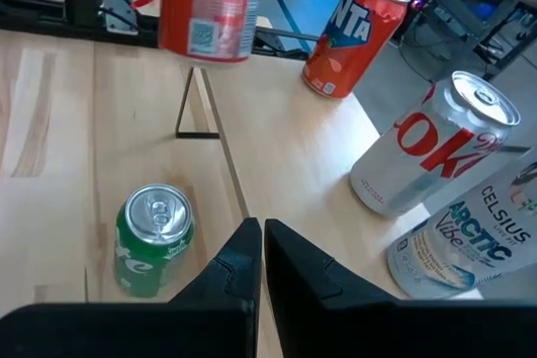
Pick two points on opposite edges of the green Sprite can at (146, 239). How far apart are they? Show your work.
Real size ≈ 5.7 cm
Opposite edges: (116, 238), (189, 242)
Size in pixels = √((189 - 116)² + (242 - 238)²) = 73 px
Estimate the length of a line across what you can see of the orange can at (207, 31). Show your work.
Real size ≈ 6.3 cm
Opposite edges: (159, 31), (254, 31)
Size in pixels = 254 - 159 = 95 px
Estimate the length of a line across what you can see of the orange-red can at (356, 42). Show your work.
Real size ≈ 5.9 cm
Opposite edges: (326, 26), (376, 53)
Size in pixels = √((376 - 326)² + (53 - 26)²) = 57 px
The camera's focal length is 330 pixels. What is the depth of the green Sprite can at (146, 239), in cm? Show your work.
Distance from the camera = focal length × real size / size in pixels = 330 × 5.7 / 73 = 25.8 cm
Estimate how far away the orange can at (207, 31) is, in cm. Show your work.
Distance from the camera = focal length × real size / size in pixels = 330 × 6.3 / 95 = 21.9 cm
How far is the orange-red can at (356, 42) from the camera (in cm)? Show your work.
Distance from the camera = focal length × real size / size in pixels = 330 × 5.9 / 57 = 34.2 cm
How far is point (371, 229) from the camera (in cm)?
29.0
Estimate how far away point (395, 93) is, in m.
2.600
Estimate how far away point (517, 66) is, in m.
3.737
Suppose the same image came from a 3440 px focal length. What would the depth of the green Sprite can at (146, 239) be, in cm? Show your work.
Distance from the camera = focal length × real size / size in pixels = 3440 × 5.7 / 73 = 268.6 cm
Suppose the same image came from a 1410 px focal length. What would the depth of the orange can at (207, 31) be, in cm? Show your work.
Distance from the camera = focal length × real size / size in pixels = 1410 × 6.3 / 95 = 93.5 cm
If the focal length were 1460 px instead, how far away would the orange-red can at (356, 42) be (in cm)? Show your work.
Distance from the camera = focal length × real size / size in pixels = 1460 × 5.9 / 57 = 151.1 cm
